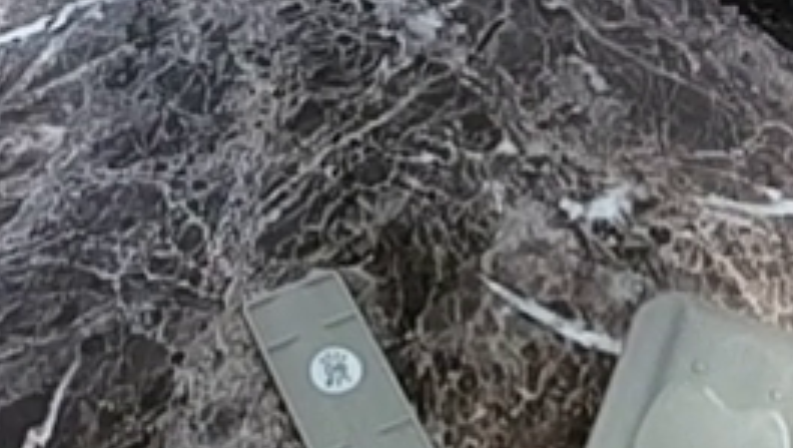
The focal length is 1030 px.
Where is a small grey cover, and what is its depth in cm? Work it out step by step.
Pixel: (367, 443)
Endpoints: (295, 417), (393, 370)
Span in the image = sqrt((393 - 295)^2 + (417 - 370)^2) = 109 px
Physical span: about 2.3 cm
Distance = focal length * physical span / span in the image = 1030 * 2.3 / 109 = 21.7 cm
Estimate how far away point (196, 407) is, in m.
0.219
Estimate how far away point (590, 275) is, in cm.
24.4
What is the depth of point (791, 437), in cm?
19.8
